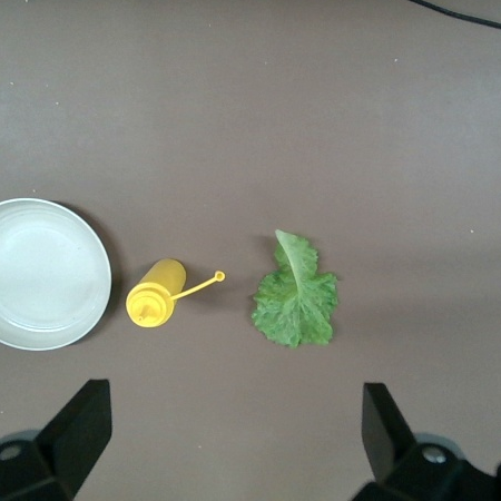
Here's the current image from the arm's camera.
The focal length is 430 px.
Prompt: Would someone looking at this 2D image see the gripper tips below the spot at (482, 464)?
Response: no

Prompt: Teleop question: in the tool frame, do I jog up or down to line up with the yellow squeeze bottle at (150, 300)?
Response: down

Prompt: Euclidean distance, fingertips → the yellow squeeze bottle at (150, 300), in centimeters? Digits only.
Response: 28.2

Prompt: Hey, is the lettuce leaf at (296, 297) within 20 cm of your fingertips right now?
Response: no

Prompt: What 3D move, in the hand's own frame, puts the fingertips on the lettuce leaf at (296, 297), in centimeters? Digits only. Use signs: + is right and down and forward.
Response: (5.1, 6.8, 39.5)

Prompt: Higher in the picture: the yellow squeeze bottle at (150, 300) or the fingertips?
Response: the yellow squeeze bottle at (150, 300)

